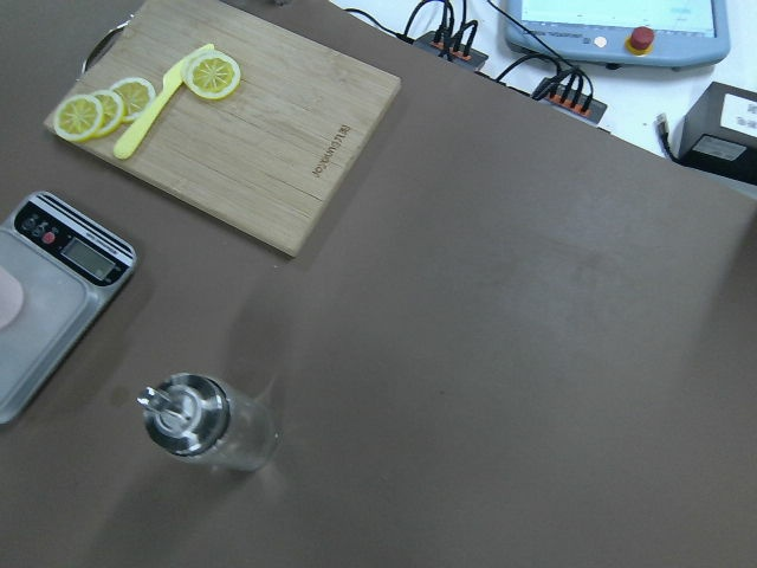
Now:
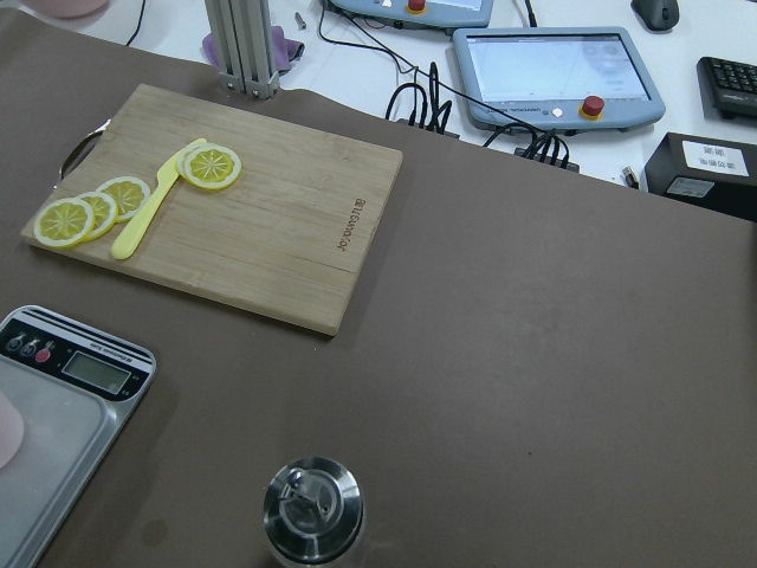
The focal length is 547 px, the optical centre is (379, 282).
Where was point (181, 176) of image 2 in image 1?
[184, 83]
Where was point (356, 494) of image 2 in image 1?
[218, 407]
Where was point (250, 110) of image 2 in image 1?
[261, 17]
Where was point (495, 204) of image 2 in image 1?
[483, 145]
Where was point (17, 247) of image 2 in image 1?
[42, 134]
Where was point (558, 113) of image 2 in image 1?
[602, 42]
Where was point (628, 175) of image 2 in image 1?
[661, 123]
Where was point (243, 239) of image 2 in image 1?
[229, 153]
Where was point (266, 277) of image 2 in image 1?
[243, 193]
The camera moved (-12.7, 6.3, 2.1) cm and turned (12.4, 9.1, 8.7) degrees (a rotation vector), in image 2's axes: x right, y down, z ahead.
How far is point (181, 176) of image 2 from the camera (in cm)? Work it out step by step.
In image 1: (184, 83)
Lens distortion: small
Without the rotation = (184, 83) rotated by (-12.4, -9.1, -8.7) degrees = (72, 238)
Disparity in x = 72 - 181 = -109 px
Pixels from centre = 72 - 379 = -307 px
Depth = (focal length · move right - pixels from centre · move ahead) / disparity = (547 · (-12.7) - (-307) · 2.1) / (-109) = (-6946.9 - (-644.7)) / (-109) = -6302.2 / (-109) = 57.8 cm
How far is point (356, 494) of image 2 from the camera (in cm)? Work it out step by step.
In image 1: (218, 407)
Lens distortion: small
Without the rotation = (218, 407) rotated by (-12.4, -9.1, -8.7) degrees = (134, 588)
Disparity in x = 134 - 356 = -222 px
Pixels from centre = 134 - 379 = -245 px
Depth = (focal length · move right - pixels from centre · move ahead) / disparity = (547 · (-12.7) - (-245) · 2.1) / (-222) = (-6946.9 - (-514.5)) / (-222) = -6432.4 / (-222) = 29.0 cm
